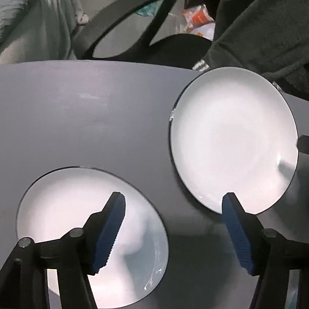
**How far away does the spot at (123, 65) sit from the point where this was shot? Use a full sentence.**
Seen from the camera, the spot at (123, 65) lies at a depth of 8.1 inches.

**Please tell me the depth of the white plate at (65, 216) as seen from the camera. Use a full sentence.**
The z-distance from the camera to the white plate at (65, 216) is 7.5 inches.

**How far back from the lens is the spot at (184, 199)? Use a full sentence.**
Seen from the camera, the spot at (184, 199) lies at a depth of 8.1 inches.

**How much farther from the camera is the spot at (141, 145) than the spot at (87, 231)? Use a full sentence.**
The front-to-back separation from the spot at (87, 231) back to the spot at (141, 145) is 4.9 inches.

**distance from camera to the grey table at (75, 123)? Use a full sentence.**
From where the picture was taken, the grey table at (75, 123) is about 7.8 inches away.

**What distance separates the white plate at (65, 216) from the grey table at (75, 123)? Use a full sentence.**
The actual distance between the white plate at (65, 216) and the grey table at (75, 123) is close to 4.1 inches.

